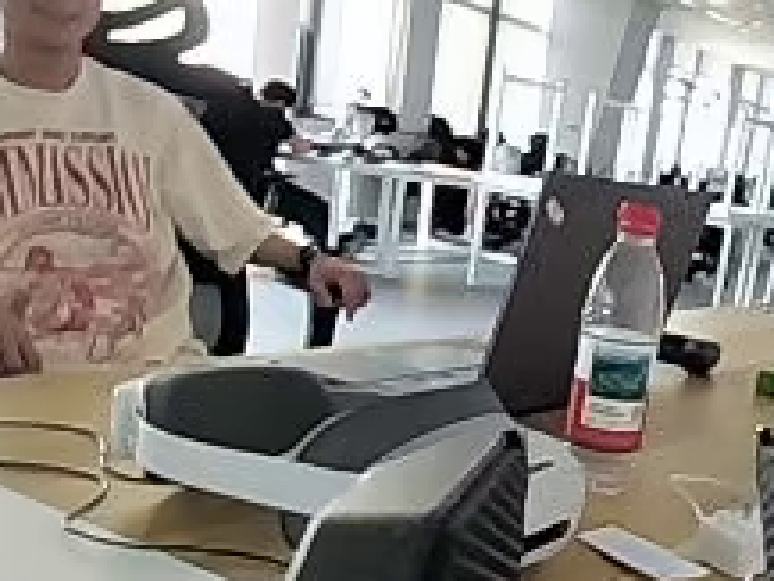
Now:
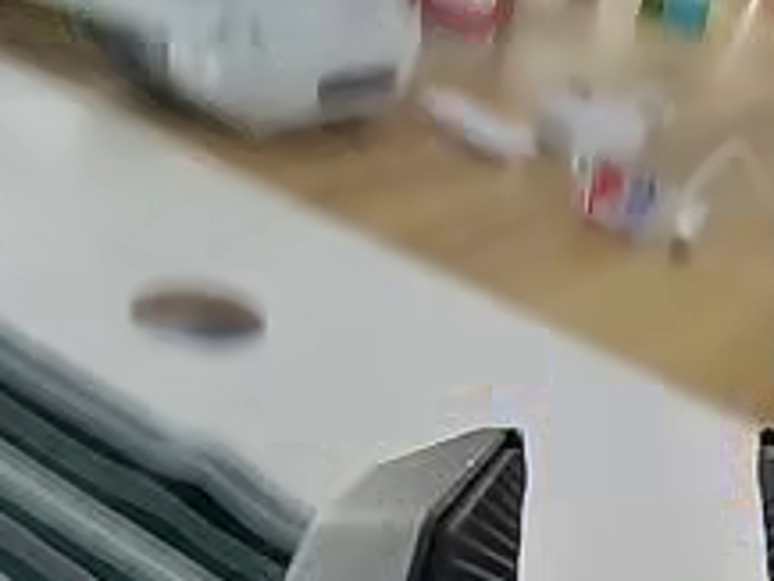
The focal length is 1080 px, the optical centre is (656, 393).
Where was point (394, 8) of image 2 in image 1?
[565, 462]
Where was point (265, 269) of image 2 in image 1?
out of view
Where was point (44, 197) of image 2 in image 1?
out of view
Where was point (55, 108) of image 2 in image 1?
out of view
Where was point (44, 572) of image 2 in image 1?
out of view
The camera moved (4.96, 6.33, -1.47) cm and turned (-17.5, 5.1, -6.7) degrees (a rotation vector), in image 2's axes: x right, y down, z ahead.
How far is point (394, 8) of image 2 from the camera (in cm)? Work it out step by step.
Match in image 1: (565, 462)
Lens distortion: small
Without the rotation = (565, 462) rotated by (17.5, -5.1, 6.7) degrees = (475, 109)
Shift in y = 109 - 8 = 101 px
Pixels from centre = 109 - 393 = -284 px
Depth = (focal length × move down - pixels from centre × move ahead) / shift = (1080 × 6.33 - (-284) × (-1.47)) / 101 = (6836.4 - 417.48) / 101 = 6418.92 / 101 = 63.6 cm
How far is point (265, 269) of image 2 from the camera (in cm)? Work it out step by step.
Match in image 1: out of view, so can't triangulate
Estimated depth ≈ 48.2 cm
